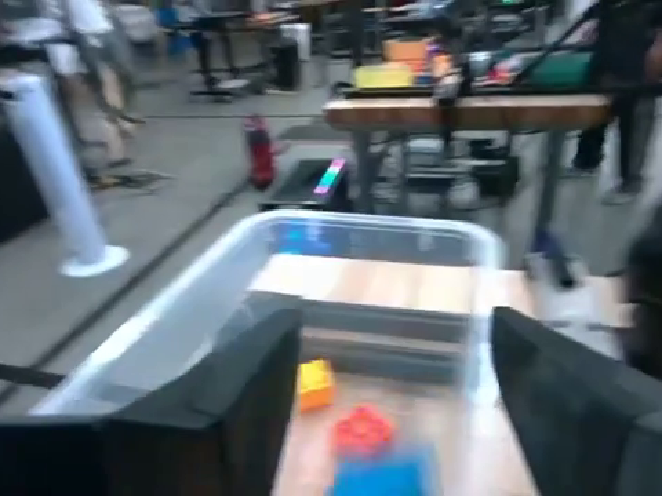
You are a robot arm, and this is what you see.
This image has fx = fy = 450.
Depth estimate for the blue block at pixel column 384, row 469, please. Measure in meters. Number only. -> 0.31
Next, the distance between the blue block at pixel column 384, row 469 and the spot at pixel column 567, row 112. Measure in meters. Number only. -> 1.19
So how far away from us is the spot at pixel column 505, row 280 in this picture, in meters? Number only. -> 0.47
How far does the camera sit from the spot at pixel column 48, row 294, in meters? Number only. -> 2.23
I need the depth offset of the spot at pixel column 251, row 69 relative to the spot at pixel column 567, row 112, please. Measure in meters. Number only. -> 4.46
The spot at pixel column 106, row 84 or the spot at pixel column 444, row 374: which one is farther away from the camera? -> spot at pixel column 106, row 84
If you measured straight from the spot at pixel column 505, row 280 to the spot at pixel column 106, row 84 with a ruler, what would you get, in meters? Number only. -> 4.35
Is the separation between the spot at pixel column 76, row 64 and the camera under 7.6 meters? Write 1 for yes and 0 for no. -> 1
